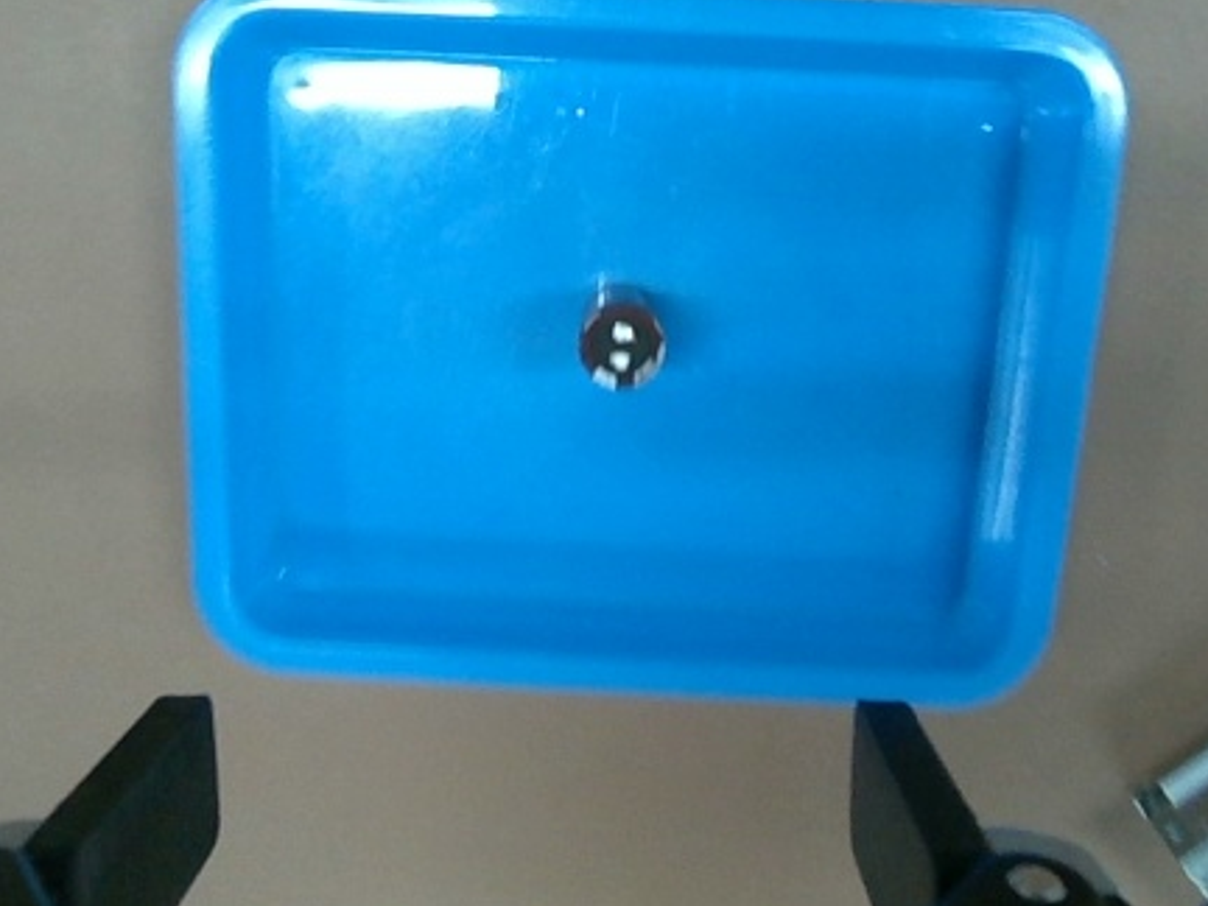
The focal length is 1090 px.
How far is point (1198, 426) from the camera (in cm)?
43.3
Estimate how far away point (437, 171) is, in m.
0.409
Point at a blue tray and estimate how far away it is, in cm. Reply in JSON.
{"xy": [851, 199], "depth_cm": 41.2}
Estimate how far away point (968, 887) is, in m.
0.105
